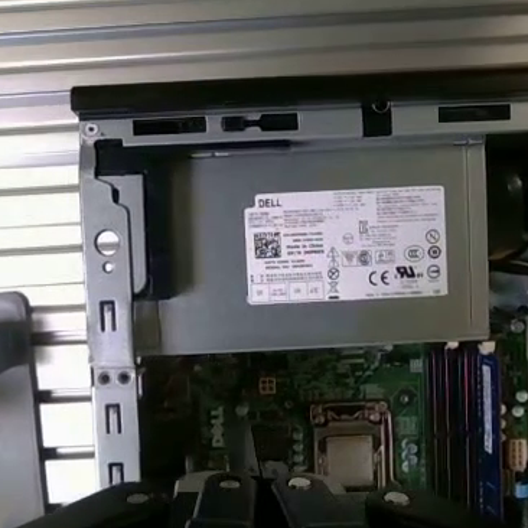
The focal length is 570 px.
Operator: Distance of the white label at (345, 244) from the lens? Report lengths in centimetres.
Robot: 22.1 cm
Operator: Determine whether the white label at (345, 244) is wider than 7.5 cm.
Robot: nope
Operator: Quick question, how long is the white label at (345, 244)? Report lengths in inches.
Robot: 3.0 in
